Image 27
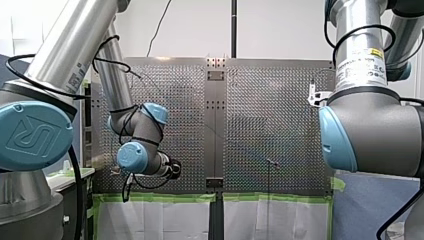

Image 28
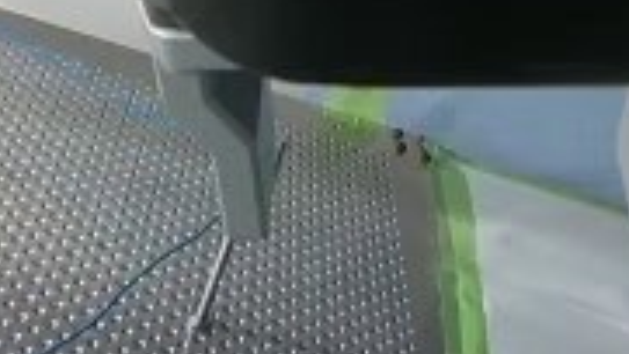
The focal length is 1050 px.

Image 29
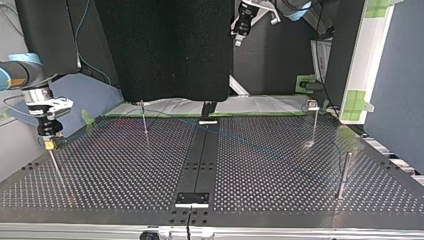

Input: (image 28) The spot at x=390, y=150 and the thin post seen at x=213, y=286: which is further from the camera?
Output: the spot at x=390, y=150
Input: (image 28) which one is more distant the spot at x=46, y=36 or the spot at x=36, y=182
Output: That would be the spot at x=46, y=36.
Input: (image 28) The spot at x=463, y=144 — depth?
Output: It's roughly 129.9 cm from the lens.
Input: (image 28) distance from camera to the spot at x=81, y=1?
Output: The camera is 154.0 cm from the spot at x=81, y=1.
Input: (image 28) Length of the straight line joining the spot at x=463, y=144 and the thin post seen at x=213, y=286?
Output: 61.2 cm
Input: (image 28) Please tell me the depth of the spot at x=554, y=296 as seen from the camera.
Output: Maybe 97.9 cm.
